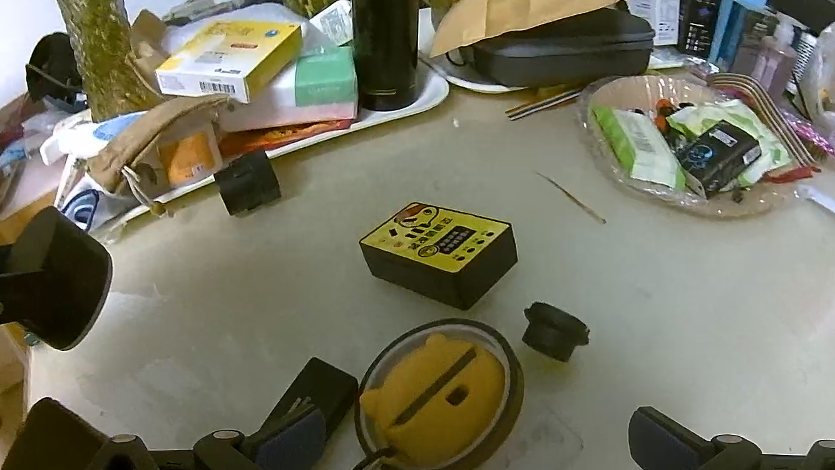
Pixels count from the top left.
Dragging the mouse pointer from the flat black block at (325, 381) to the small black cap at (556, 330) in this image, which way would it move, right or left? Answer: Right
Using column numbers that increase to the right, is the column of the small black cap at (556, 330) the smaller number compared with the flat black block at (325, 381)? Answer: No
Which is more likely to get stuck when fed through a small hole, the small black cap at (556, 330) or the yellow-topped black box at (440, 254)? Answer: The yellow-topped black box
